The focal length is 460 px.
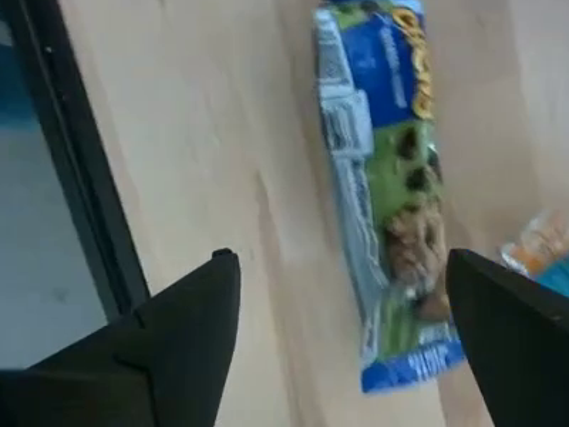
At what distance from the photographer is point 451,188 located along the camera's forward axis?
0.149 m

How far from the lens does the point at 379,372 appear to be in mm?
144

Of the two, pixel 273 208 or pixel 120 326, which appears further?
pixel 273 208

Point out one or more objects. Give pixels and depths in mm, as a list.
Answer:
- matt wooden table (214, 111): 157 mm

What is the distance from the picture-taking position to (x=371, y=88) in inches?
4.85

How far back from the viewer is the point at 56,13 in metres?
0.158

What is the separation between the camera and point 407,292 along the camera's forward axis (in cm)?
13.7

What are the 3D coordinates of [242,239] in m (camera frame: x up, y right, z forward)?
(-0.009, -0.015, 0.167)

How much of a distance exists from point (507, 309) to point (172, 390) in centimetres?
5.7

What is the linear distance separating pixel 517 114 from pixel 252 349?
0.124 m

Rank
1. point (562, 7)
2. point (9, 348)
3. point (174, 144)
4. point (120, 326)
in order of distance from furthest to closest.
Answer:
point (9, 348) > point (174, 144) > point (562, 7) > point (120, 326)

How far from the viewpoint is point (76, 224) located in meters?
0.176

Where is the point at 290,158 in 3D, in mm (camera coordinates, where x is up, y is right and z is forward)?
(19, 2, 156)

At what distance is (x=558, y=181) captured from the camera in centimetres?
14.3

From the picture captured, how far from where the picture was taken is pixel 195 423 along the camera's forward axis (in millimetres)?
77

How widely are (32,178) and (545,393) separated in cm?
115.2

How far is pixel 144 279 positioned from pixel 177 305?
0.352 feet
